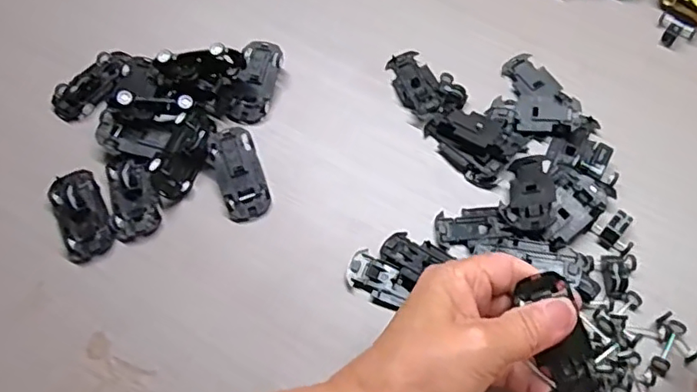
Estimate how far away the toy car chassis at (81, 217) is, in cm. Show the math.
Edges: (67, 173), (97, 257)
True span ~ 5.9 cm
Apparent span = sqrt((97 - 67)**2 + (257 - 173)**2) = 89 px
Focal length ~ 590 px
Depth = focal length * true span / apparent span = 590 * 5.9 / 89 = 39.1 cm
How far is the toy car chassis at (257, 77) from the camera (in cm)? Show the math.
Edges: (267, 42), (240, 124)
True span ~ 6.6 cm
Apparent span = sqrt((267 - 240)**2 + (124 - 42)**2) = 86 px
Depth = focal length * true span / apparent span = 590 * 6.6 / 86 = 45.3 cm
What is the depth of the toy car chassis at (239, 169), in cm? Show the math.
Edges: (222, 130), (253, 221)
True span ~ 6.6 cm
Apparent span = sqrt((253 - 222)**2 + (221 - 130)**2) = 96 px
Depth = focal length * true span / apparent span = 590 * 6.6 / 96 = 40.6 cm
